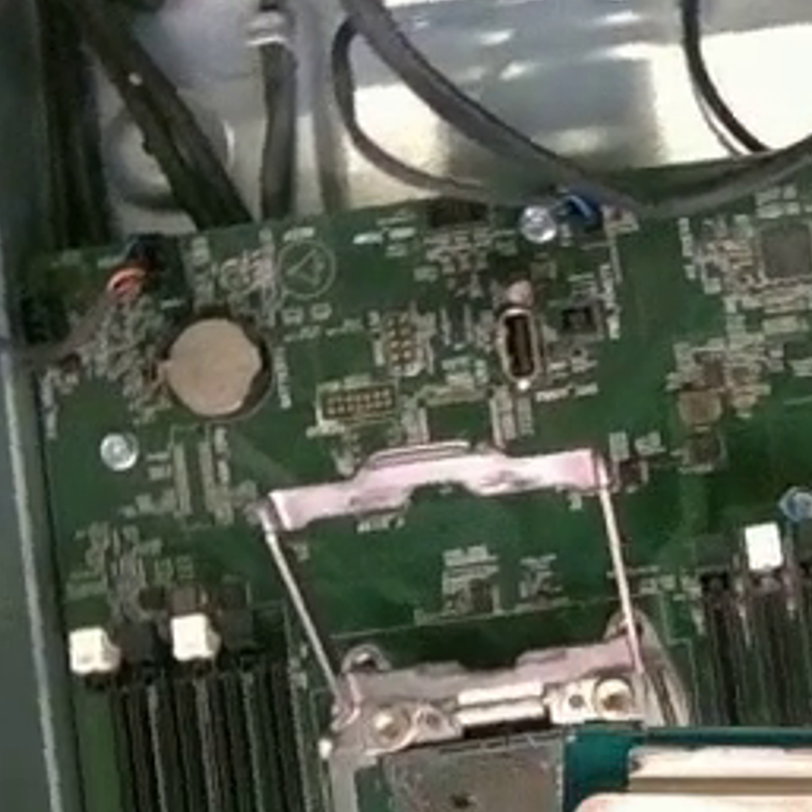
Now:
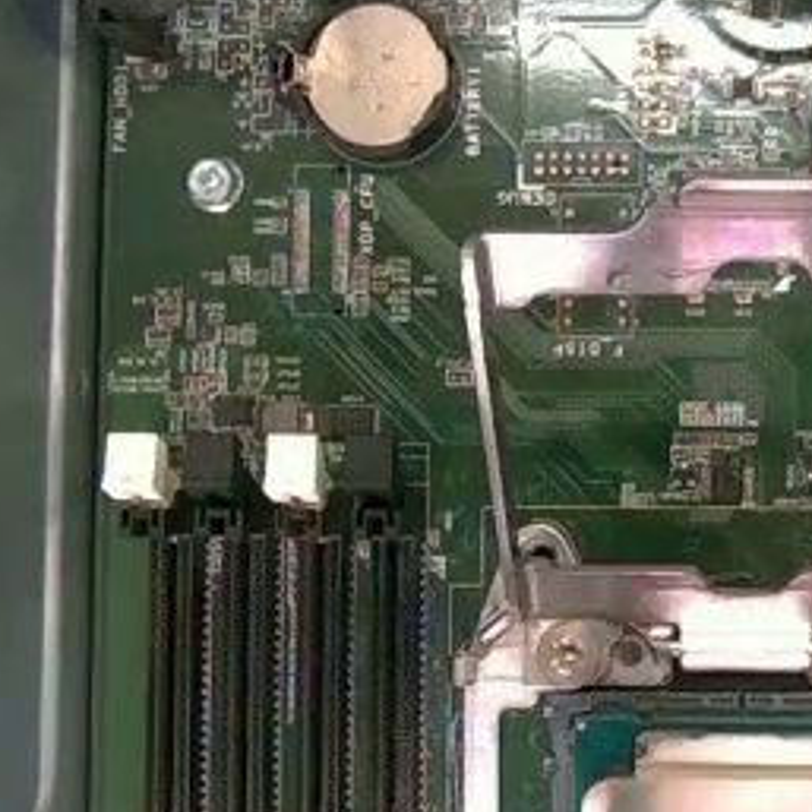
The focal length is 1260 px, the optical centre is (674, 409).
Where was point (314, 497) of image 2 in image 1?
[208, 653]
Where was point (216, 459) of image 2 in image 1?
[141, 639]
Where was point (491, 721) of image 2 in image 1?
[349, 779]
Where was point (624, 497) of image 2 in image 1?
[416, 618]
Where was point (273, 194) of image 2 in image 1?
[158, 450]
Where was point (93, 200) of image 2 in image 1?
[39, 472]
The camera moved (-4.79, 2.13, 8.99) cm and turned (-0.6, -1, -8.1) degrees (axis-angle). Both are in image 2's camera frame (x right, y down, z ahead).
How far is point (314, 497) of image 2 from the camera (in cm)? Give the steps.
Same point in image 1: (208, 653)
Lens distortion: small
Without the rotation = (208, 653) rotated by (0.6, 1, 8.1) degrees = (205, 572)
Disparity in x = 205 − 314 = -109 px
Pixels from centre = 205 − 674 = -469 px
Depth = (focal length × move right − pixels from centre × move ahead) ÷ disparity = (1260 × (-4.79) − (-469) × 8.99) ÷ (-109) = (-6035.4 − (-4216.31)) ÷ (-109) = -1819.09 ÷ (-109) = 16.7 cm
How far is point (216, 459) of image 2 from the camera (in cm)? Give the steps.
Same point in image 1: (141, 639)
Lens distortion: small
Without the rotation = (141, 639) rotated by (0.6, 1, 8.1) degrees = (142, 549)
Disparity in y = 549 − 459 = 90 px
Pixels from centre = 549 − 409 = 140 px
Depth = (focal length × move down − pixels from centre × move ahead) ÷ disparity = (1260 × 2.13 − 140 × 8.99) ÷ 90 = (2683.8 − 1258.6) ÷ 90 = 1425.2 ÷ 90 = 15.8 cm
